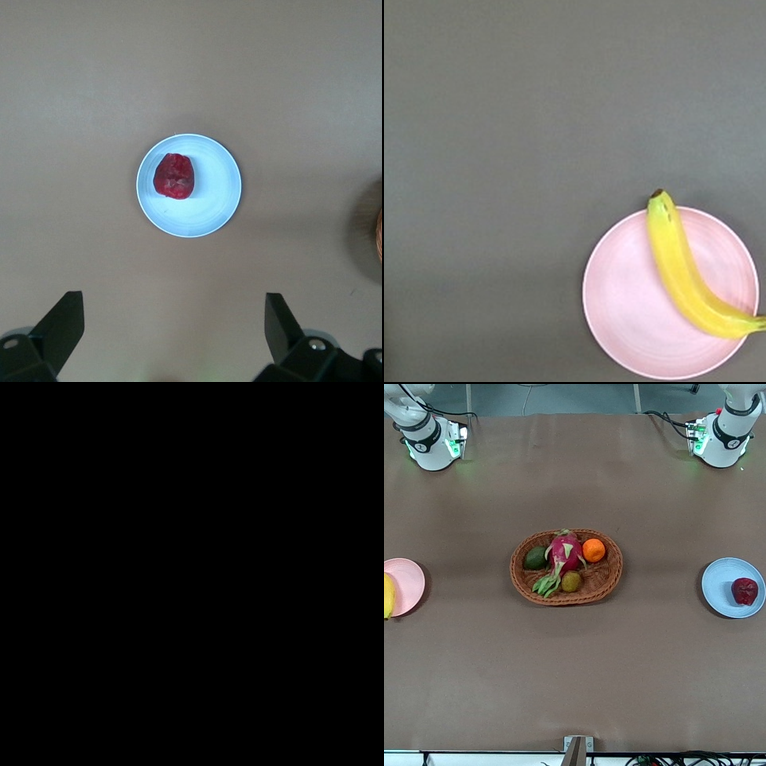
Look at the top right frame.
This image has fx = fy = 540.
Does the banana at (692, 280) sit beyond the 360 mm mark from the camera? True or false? True.
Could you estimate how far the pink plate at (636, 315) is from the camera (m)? Around 0.605 m.
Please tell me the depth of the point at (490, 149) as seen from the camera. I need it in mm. Around 641 mm.
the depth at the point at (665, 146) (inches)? Around 23.8 in.
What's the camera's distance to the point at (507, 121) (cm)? Around 63.7 cm.
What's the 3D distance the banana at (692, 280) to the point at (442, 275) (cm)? Around 29.1 cm.
